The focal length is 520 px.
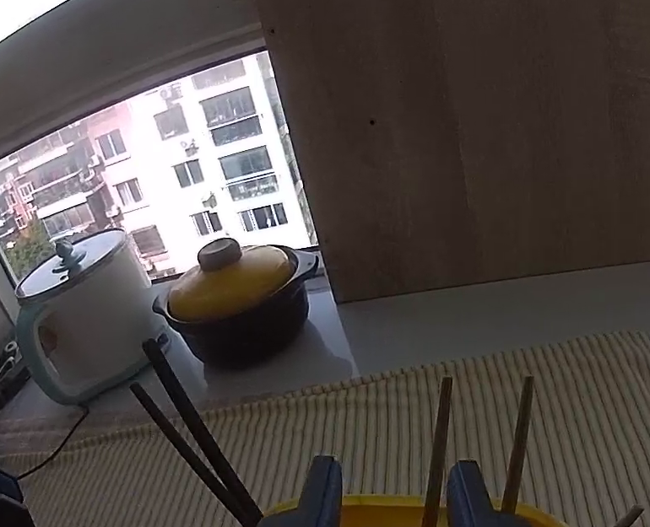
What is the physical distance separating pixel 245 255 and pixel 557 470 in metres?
0.390

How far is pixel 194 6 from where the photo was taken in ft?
1.768

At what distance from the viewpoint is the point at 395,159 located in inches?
21.98

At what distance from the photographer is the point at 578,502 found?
0.959 feet

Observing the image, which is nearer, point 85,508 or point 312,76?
point 85,508

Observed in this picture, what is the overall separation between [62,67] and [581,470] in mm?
720

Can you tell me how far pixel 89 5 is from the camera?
0.550 m

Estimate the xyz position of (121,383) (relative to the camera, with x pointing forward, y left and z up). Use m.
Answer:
(0.594, 0.254, -0.139)

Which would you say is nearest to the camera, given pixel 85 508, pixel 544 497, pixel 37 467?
pixel 544 497

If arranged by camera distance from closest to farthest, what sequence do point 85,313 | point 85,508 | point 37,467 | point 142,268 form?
1. point 85,508
2. point 37,467
3. point 85,313
4. point 142,268

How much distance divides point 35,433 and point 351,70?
0.557 meters

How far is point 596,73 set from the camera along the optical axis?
1.571ft

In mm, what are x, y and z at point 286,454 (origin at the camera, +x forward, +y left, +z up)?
(407, 34, -156)

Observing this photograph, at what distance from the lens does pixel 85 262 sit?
1.907 feet

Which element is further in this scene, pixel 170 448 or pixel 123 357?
pixel 123 357

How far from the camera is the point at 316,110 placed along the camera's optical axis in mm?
550

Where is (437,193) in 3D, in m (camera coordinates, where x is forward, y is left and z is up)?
(0.566, -0.123, 0.079)

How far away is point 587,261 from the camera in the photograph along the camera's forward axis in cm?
56.7

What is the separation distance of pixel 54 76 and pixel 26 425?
0.450 m

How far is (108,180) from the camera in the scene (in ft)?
2.406

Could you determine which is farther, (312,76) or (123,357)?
(123,357)

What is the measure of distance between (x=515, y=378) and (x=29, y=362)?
513 millimetres

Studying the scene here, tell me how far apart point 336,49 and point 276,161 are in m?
0.211
